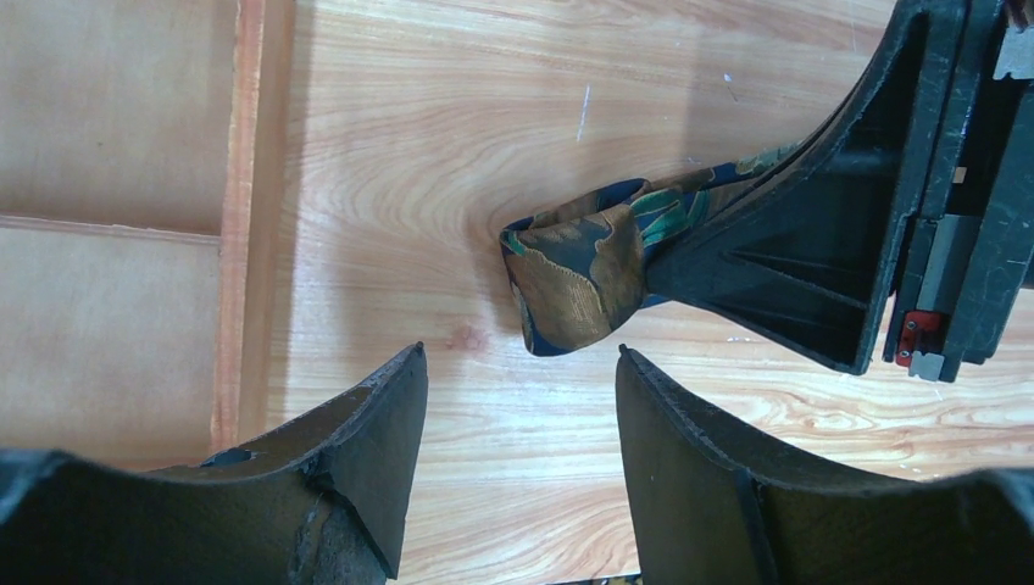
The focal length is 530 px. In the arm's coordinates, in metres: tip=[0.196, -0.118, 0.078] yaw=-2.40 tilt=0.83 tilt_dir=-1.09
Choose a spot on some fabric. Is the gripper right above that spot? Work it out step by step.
Fabric: at (579, 249)
Where the gripper would land: (474, 323)
Gap right in the image ≈ 0.028 m
Gap up in the image ≈ 0.031 m
Image right, in the arm's axes = (cos(yaw), sin(yaw)) = (cos(-2.40), sin(-2.40)) = (-0.737, -0.675)
Image up, in the arm's axes = (-sin(yaw), cos(yaw)) = (0.675, -0.737)
Move = gap right * image right + gap up * image up = 0.028 * (-0.737, -0.675) + 0.031 * (0.675, -0.737) = (0.000, -0.042) m
New position = tip + move = (0.196, -0.118) + (0.000, -0.042) = (0.196, -0.160) m
Distance to move = sqrt(0.000^2 + (-0.042)^2) = 0.042 m
Lined up (within 0.02 m)? 0.042 >= 0.02, so no
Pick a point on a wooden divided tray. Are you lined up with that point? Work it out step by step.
Wooden divided tray: at (145, 79)
Where the gripper would land: (474, 323)
Gap right in the image ≈ -0.112 m
Gap up in the image ≈ 0.085 m
Image right, in the arm's axes = (cos(yaw), sin(yaw)) = (cos(-2.40), sin(-2.40)) = (-0.737, -0.675)
Image up, in the arm's axes = (-sin(yaw), cos(yaw)) = (0.675, -0.737)
Move = gap right * image right + gap up * image up = -0.112 * (-0.737, -0.675) + 0.085 * (0.675, -0.737) = (0.140, 0.013) m
New position = tip + move = (0.196, -0.118) + (0.140, 0.013) = (0.336, -0.105) m
Distance to move = sqrt(0.140^2 + 0.013^2) = 0.141 m
Lined up (within 0.02 m)? 0.141 >= 0.02, so no
